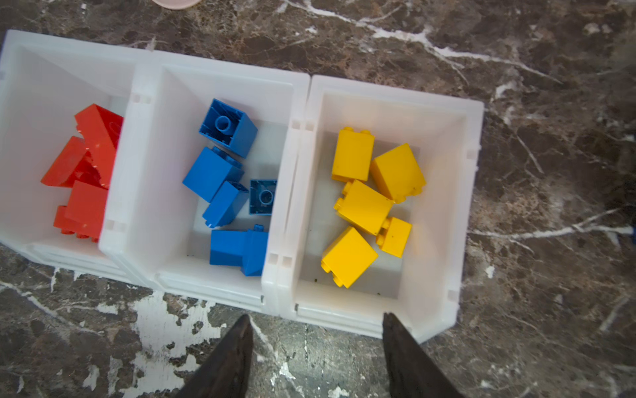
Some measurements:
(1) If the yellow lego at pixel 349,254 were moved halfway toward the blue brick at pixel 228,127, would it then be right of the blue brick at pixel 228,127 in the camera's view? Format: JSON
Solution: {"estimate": "yes"}
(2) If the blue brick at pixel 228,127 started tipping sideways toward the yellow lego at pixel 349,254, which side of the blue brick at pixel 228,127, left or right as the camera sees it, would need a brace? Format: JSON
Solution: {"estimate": "right"}
